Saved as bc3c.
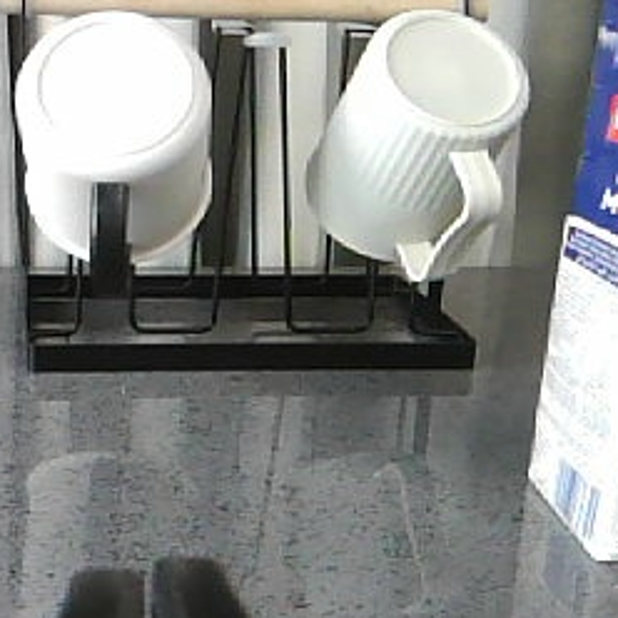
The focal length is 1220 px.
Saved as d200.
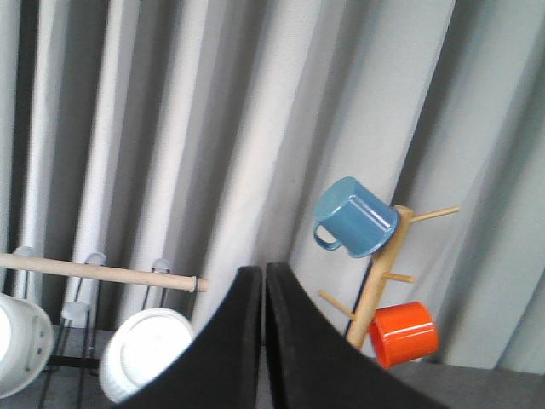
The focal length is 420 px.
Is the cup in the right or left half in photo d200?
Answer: right
